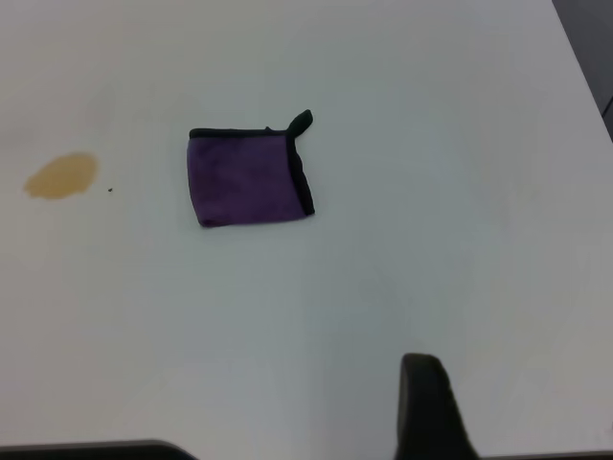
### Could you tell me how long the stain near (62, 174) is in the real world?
approx. 7 centimeters

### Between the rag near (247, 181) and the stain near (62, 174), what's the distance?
approx. 19 centimeters

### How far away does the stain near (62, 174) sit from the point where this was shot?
approx. 59 centimeters

